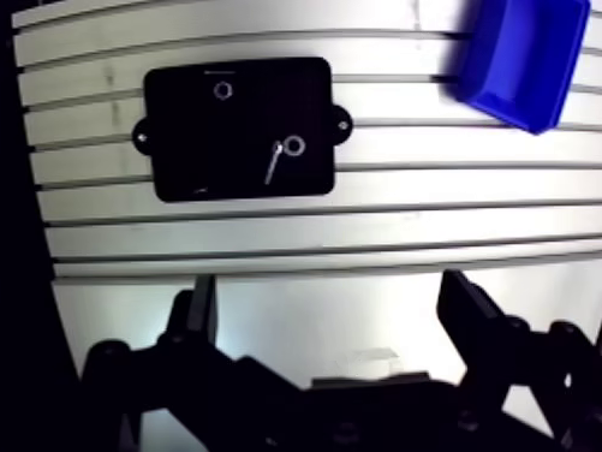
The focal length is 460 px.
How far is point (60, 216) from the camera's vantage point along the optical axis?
1.706 feet

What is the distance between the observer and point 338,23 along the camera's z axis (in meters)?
0.461

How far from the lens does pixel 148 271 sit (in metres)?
0.549

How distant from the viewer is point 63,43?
44.9 cm

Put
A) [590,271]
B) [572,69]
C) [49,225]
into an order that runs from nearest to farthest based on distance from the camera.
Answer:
[572,69] → [49,225] → [590,271]

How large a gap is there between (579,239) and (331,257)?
1.179ft

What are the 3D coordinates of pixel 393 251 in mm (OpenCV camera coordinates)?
(113, 31, 556)

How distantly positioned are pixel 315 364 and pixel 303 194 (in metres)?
0.236

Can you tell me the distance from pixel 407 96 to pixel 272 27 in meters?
0.167

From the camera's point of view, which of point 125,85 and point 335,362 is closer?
point 125,85

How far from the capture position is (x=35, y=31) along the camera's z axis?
1.442ft

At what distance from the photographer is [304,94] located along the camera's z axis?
478 mm

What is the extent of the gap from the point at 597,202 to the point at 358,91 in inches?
14.82

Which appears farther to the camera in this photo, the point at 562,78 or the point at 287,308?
the point at 287,308

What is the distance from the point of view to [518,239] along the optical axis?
0.561 meters

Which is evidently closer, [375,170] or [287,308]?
[375,170]

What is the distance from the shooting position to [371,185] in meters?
0.525

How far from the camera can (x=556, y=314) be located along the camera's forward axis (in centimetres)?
58.8

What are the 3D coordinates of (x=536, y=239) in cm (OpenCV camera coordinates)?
(31.8, 1.8, 56.3)

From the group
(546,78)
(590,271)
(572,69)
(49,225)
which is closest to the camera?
(572,69)

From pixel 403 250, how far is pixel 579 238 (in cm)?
27.0

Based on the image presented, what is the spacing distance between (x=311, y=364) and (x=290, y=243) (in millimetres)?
173

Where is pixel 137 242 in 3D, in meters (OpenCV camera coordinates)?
(-0.197, 0.020, 0.534)
